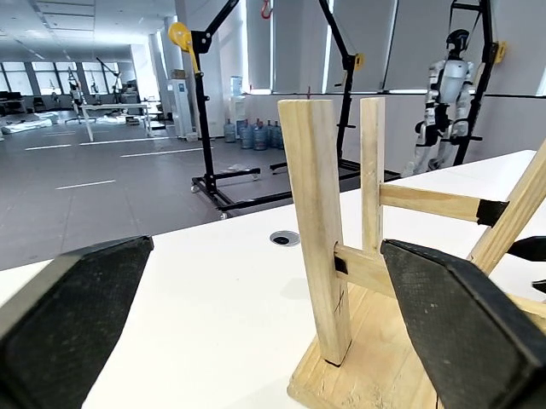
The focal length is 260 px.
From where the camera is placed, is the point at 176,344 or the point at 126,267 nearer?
the point at 126,267

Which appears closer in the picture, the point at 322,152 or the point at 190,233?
the point at 322,152

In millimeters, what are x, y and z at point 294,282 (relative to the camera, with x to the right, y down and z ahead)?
(31, 84, 367)

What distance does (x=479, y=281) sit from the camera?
59mm

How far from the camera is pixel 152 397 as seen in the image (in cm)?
23.1

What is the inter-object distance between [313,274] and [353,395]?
0.352 ft

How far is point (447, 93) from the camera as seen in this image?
5.883ft

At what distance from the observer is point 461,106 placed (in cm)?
188.9

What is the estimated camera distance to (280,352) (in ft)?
0.879

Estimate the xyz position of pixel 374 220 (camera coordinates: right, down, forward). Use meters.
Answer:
(0.099, -0.003, 0.251)

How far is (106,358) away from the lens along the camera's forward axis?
7.0 cm

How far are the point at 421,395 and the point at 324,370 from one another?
0.077 metres

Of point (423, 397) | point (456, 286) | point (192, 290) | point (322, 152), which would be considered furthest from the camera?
point (192, 290)

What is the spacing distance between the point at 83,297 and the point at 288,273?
13.12 inches

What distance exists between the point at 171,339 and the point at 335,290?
0.646 feet

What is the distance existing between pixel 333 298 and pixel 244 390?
0.124 m

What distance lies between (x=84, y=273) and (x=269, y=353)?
24.1cm

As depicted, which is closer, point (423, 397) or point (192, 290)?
point (423, 397)

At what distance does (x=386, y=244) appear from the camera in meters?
0.094

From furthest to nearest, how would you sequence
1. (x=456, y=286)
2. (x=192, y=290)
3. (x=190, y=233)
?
(x=190, y=233), (x=192, y=290), (x=456, y=286)

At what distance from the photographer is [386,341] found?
0.816 ft

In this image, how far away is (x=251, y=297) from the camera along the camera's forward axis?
1.118ft

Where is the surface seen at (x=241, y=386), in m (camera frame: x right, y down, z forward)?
(-0.028, 0.149, 0.237)
